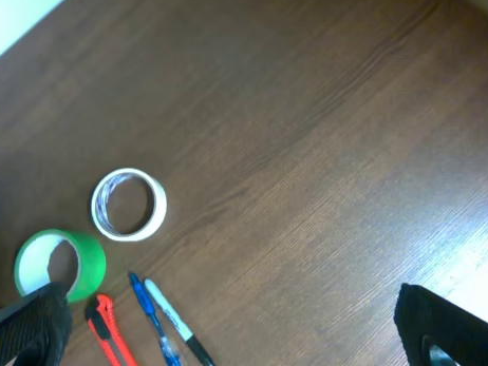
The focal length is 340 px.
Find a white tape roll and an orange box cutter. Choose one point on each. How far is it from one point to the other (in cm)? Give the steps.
White tape roll: at (125, 174), depth ≈ 44.2 cm
Orange box cutter: at (98, 312), depth ≈ 41.7 cm
Gap in the image plane ≈ 17.1 cm
Depth gap = 44.2 - 41.7 = 2.5 cm
Straight-line distance = √(gap in the image plane² + depth gap²) = √(17.1² + 2.5²) = 17.3 cm
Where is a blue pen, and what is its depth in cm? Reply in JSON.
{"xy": [144, 301], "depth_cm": 41.3}
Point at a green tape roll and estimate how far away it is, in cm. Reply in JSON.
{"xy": [31, 272], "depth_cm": 41.5}
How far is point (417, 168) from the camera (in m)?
0.409
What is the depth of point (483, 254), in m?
0.381
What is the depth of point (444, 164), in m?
0.406
